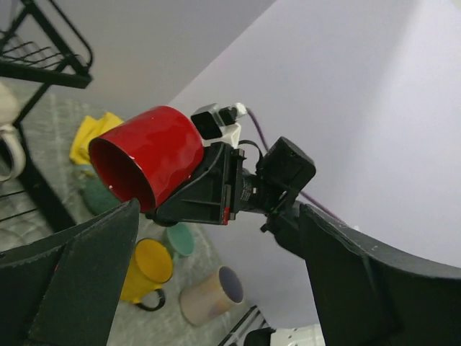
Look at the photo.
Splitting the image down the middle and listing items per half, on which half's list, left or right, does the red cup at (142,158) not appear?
right
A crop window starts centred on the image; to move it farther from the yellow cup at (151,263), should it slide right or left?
right
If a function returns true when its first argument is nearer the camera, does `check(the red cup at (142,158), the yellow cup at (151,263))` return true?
yes
